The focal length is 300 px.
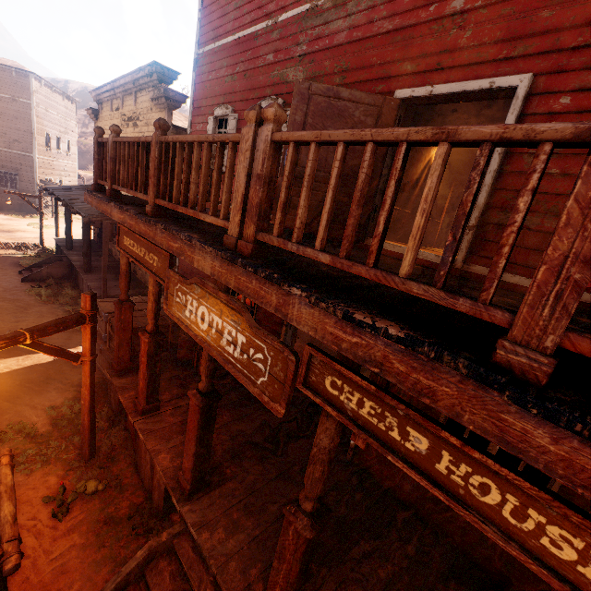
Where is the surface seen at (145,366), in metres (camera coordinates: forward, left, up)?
(5.39, 2.74, -1.29)

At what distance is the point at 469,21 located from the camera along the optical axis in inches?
153

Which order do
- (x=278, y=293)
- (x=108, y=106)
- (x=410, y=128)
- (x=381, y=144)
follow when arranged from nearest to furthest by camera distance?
1. (x=410, y=128)
2. (x=381, y=144)
3. (x=278, y=293)
4. (x=108, y=106)

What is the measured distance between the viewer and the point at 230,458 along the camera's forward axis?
5.16 metres

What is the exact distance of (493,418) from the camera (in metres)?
1.14

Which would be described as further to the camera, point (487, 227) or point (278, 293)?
point (487, 227)

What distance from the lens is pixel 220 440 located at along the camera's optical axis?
547 centimetres

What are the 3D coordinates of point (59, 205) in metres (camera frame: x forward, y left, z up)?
(30.00, 23.95, 9.14)

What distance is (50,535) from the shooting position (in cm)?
443

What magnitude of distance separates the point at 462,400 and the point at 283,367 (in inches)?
42.9

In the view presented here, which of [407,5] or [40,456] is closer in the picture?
[407,5]

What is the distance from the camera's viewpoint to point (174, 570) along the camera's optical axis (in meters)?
3.79

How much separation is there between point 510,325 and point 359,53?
5.72m

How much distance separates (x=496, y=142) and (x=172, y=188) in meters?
3.25

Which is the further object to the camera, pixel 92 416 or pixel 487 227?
pixel 92 416

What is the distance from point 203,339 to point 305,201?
1.58m

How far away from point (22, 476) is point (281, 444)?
4519 mm

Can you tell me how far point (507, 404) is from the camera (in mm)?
1111

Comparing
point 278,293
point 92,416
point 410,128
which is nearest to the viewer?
point 410,128

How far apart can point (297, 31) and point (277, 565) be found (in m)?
8.54

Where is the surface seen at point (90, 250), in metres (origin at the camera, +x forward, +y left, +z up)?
(12.32, 8.57, 1.87)

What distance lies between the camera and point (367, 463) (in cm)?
544

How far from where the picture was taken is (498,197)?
12.4 feet
